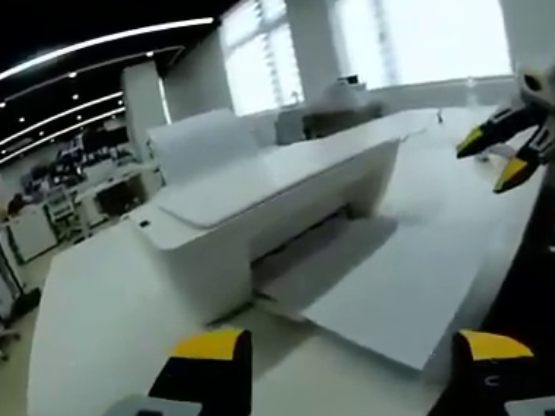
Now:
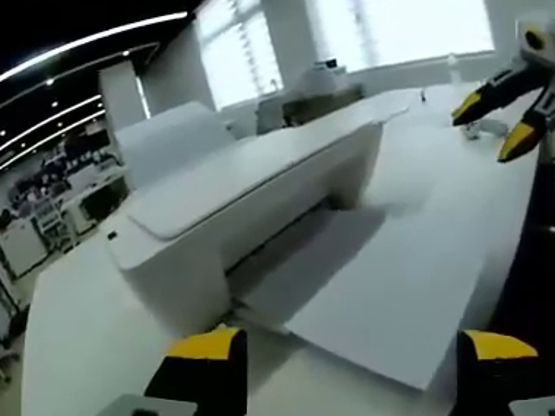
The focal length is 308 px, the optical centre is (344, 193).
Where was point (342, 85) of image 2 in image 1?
[363, 101]
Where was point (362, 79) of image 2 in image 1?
[382, 97]
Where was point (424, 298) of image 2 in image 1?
[426, 295]
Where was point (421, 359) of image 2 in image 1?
[419, 343]
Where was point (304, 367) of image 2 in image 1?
[318, 349]
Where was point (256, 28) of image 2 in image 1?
[280, 39]
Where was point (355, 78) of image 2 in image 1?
[375, 95]
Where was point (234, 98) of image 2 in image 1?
[255, 107]
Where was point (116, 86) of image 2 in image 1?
[137, 86]
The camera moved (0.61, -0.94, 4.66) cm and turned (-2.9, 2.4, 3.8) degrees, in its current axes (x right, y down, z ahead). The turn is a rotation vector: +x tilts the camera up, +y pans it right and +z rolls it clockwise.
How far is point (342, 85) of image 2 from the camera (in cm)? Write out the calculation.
Same point in image 1: (363, 101)
Lens distortion: small
Corrected for the turn = (363, 101) rotated by (2.9, -2.4, -3.8) degrees = (344, 83)
Parallax in x = 344 − 342 = 2 px, too small to triangulate
Estimated depth ≈ 258.0 cm
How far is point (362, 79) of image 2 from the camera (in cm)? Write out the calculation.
Same point in image 1: (382, 97)
Lens distortion: small
Corrected for the turn = (382, 97) rotated by (2.9, -2.4, -3.8) degrees = (362, 78)
Parallax in y = 78 − 79 = -1 px, too small to triangulate
Estimated depth ≈ 280.0 cm
